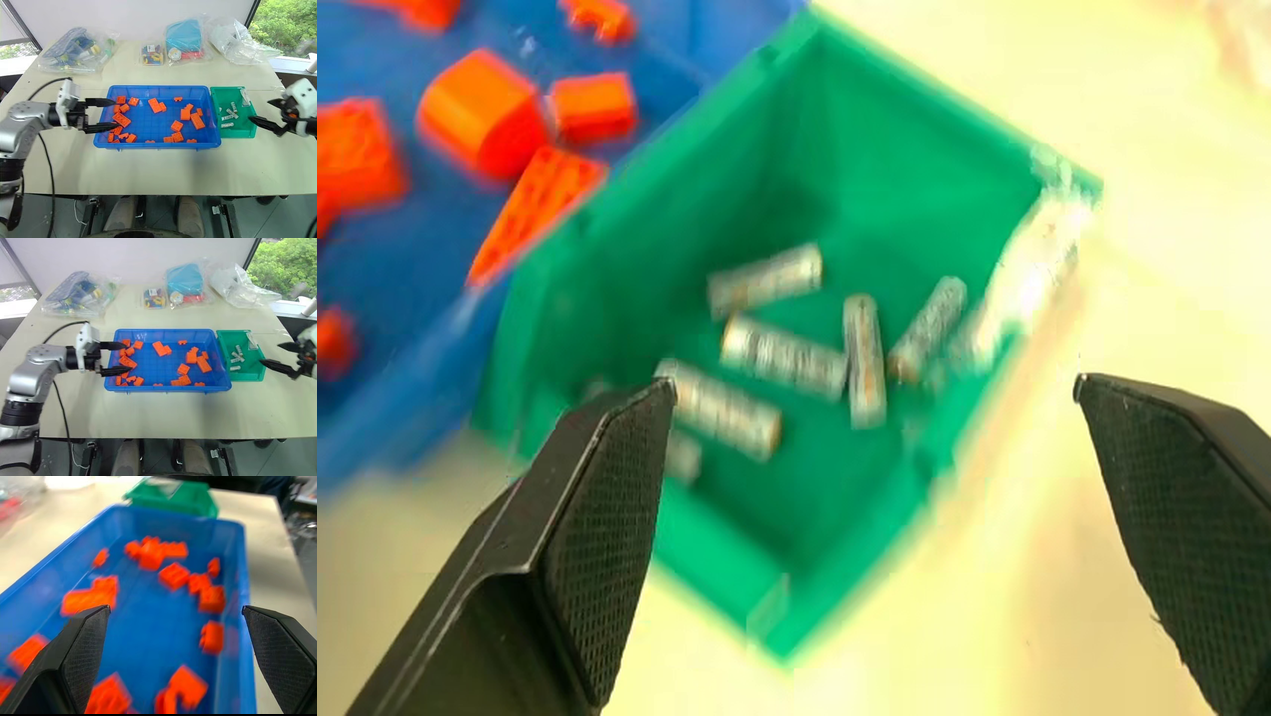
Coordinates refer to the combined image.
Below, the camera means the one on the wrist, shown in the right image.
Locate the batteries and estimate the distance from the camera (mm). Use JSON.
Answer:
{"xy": [794, 356], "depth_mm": 225}

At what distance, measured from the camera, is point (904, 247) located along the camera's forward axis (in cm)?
25.6

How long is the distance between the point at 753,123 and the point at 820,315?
0.254ft

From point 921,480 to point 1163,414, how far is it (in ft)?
0.273

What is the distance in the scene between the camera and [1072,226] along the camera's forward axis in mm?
207

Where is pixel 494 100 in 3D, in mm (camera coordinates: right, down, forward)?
(-112, -99, 224)

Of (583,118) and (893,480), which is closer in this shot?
(893,480)

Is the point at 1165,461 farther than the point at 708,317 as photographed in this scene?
No

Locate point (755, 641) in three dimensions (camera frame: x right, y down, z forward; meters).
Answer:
(-0.007, 0.066, 0.135)

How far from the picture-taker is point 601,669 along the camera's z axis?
2.60 inches

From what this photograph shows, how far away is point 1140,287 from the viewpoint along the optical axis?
0.904ft

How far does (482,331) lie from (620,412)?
0.319 ft

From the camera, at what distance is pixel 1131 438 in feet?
0.278

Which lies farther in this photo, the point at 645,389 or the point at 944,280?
the point at 944,280

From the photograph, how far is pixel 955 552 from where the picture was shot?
20.6cm

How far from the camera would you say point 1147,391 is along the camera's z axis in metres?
0.082

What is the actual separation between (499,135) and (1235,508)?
249 mm

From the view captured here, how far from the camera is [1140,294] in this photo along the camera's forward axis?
0.899ft
